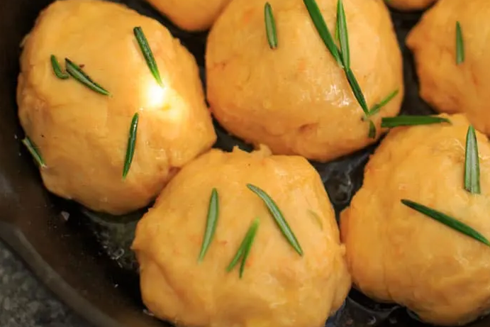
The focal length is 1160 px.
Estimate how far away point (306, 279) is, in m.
0.341
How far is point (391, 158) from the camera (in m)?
0.367
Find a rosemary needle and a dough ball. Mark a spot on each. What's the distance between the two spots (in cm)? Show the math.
Rosemary needle: pixel (449, 221), depth ~ 34.2 cm
Dough ball: pixel (270, 260), depth ~ 33.9 cm
Difference across the image ~ 5.4 cm
Depth difference = 34.2 - 33.9 = 0.3 cm
Total distance = sqrt(difference across the image**2 + depth difference**2) = sqrt(5.4**2 + 0.3**2) = 5.4 cm
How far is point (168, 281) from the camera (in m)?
0.345
